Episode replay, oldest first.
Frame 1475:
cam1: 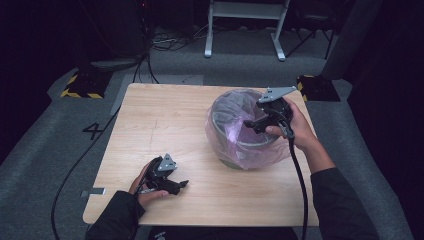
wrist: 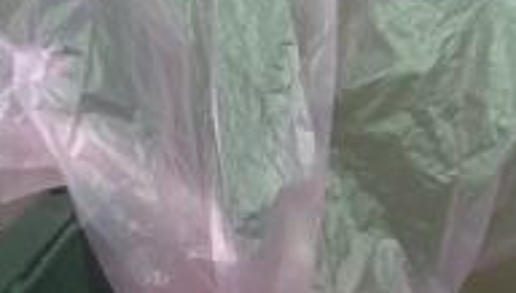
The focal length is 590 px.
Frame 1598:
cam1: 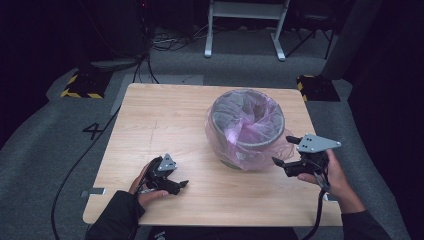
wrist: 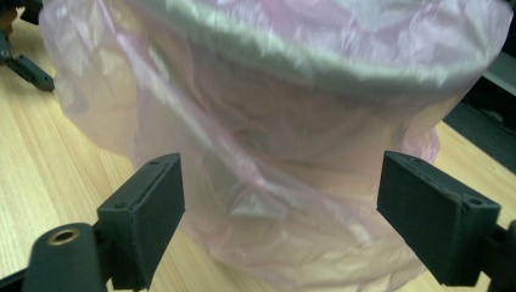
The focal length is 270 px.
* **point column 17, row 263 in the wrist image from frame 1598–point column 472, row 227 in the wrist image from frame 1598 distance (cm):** 27.5
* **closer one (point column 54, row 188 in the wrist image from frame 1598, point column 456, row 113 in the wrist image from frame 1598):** point column 54, row 188 in the wrist image from frame 1598
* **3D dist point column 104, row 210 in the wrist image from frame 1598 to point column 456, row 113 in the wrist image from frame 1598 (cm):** 208.3
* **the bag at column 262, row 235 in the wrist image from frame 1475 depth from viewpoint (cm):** 11.0
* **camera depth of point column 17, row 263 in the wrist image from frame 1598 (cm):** 19.7
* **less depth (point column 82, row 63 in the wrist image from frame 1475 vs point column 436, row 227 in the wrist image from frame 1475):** point column 82, row 63 in the wrist image from frame 1475
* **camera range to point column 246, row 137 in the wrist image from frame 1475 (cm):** 11.1
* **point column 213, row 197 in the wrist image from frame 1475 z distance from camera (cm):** 10.7
